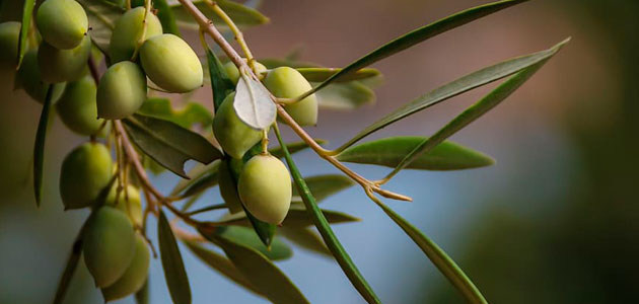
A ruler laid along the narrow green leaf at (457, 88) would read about 2.4 inches.
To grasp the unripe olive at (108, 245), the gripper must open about 0.6 inches.
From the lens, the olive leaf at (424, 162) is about 12.7 inches away.
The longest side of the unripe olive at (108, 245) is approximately 0.9 inches.
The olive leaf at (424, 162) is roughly 0.4 inches across.
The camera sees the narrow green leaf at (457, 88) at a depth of 11.1 inches.
